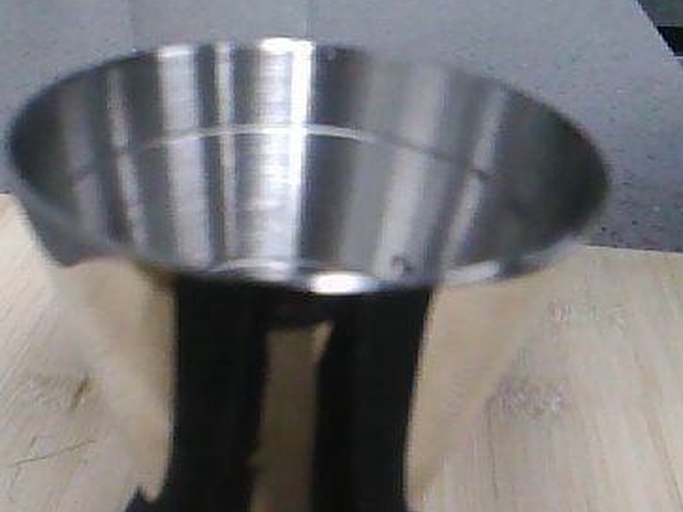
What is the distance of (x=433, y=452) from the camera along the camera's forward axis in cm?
7.5

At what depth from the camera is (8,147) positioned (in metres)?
0.07

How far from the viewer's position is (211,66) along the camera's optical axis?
3.64 inches

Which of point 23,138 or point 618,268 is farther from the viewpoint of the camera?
point 618,268

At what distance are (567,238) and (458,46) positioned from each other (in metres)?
0.49

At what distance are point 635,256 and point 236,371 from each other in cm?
27.0

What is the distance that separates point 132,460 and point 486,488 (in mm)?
83

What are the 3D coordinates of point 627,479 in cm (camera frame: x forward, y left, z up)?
(22.1, -6.6, -5.2)

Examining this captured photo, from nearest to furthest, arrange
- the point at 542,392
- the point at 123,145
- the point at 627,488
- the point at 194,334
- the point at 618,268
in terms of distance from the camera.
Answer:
the point at 194,334 → the point at 123,145 → the point at 627,488 → the point at 542,392 → the point at 618,268

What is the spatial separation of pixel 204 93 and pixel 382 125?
0.02 m

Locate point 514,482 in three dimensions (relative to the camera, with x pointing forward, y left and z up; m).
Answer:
(0.218, -0.040, -0.052)

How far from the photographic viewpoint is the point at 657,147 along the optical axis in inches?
17.30

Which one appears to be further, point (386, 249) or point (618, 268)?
point (618, 268)

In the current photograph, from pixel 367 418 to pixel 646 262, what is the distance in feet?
0.86

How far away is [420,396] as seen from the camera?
0.07 metres

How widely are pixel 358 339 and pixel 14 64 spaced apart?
1.568 feet

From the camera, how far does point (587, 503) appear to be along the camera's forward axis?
21.4 cm

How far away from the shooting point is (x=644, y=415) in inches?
9.52

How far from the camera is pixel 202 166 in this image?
0.310 feet

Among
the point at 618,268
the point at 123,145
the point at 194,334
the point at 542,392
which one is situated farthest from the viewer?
the point at 618,268

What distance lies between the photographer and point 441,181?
9.5 cm

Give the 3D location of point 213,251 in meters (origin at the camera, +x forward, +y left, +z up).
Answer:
(0.097, 0.014, 0.001)

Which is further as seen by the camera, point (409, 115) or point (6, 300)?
point (6, 300)
